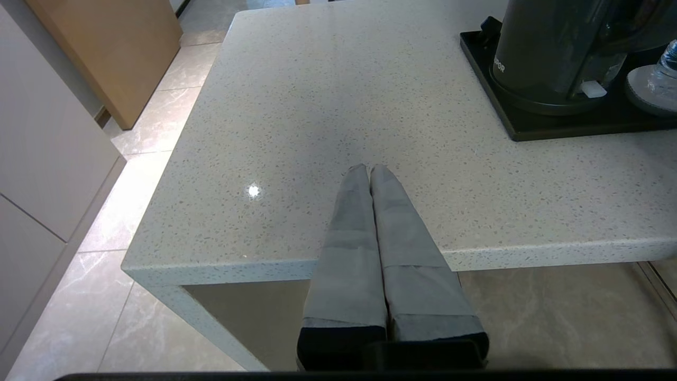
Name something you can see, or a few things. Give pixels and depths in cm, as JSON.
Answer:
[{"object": "tray", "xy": [529, 127], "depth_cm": 38.6}, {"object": "kettle", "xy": [549, 53], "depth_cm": 35.6}]

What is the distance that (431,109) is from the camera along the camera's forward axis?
446mm

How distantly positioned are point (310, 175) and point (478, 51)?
32.1cm

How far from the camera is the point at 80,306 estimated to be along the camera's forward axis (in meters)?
1.406

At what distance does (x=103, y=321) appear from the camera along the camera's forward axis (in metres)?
1.348

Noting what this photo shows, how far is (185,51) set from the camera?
2.916m

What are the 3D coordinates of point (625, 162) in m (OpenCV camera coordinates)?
(0.300, -0.033, 0.357)

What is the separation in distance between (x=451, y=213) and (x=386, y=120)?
160 millimetres

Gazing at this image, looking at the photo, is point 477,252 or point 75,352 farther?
point 75,352

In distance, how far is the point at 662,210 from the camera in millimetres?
316

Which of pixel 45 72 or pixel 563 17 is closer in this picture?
pixel 563 17

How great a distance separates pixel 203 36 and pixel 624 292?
3.394 metres

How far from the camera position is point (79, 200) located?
5.369 feet

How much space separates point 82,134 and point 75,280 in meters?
0.697

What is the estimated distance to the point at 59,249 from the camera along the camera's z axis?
1.524 meters

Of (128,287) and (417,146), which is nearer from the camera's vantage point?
(417,146)

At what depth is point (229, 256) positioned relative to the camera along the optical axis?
13.12 inches

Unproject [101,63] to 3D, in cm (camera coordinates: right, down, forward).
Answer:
(-135.3, -74.8, 194.9)
